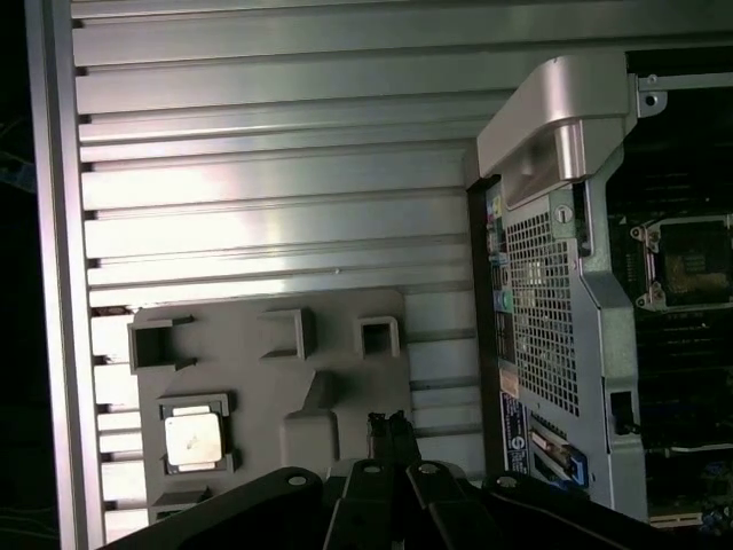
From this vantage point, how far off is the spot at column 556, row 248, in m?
0.247

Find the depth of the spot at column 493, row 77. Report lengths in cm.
37.5

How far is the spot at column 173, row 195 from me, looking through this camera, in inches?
14.6

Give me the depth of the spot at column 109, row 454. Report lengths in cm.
37.0

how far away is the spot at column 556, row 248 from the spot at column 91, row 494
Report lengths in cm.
39.8

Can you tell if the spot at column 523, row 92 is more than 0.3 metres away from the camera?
no

